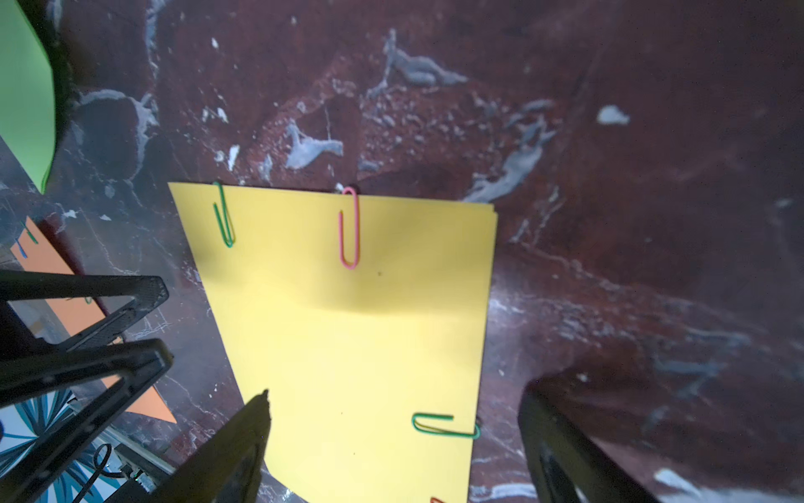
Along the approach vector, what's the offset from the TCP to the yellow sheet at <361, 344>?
1.1 in
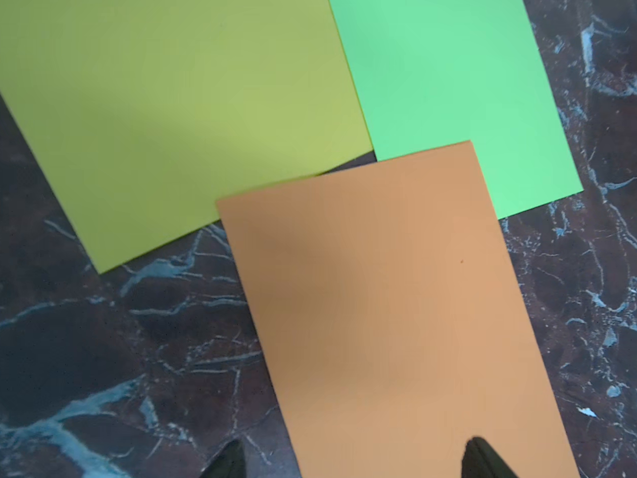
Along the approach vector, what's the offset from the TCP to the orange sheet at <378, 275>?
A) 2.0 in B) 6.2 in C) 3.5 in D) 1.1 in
C) 3.5 in
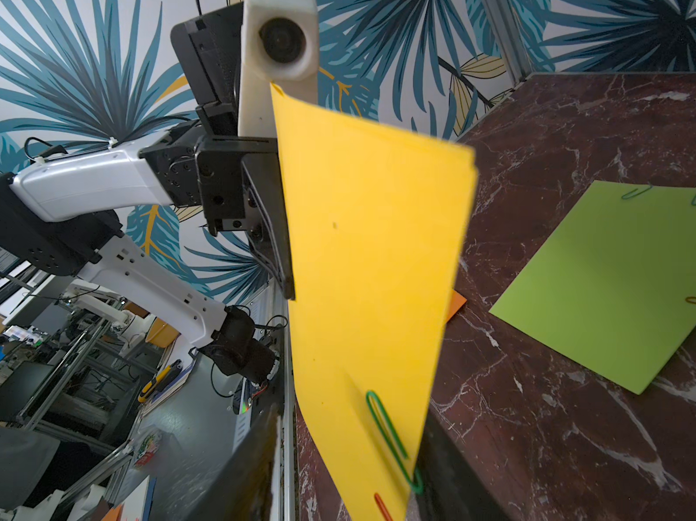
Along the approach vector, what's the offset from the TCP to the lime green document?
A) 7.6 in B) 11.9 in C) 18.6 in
A) 7.6 in
